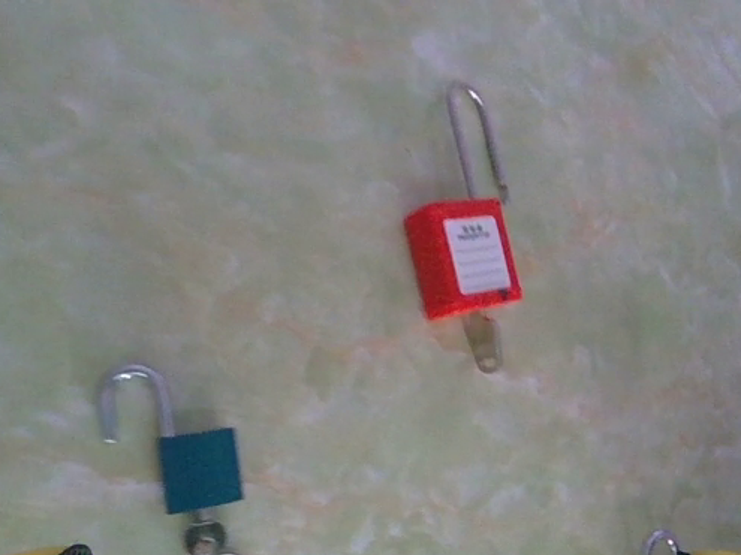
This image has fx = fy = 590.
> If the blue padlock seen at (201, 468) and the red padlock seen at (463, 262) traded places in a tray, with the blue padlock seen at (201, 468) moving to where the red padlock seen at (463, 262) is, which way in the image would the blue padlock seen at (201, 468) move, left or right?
Right.
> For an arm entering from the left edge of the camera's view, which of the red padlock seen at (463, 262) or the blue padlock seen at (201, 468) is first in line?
The blue padlock.
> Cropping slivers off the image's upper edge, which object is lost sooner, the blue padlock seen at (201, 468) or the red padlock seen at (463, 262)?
The red padlock.
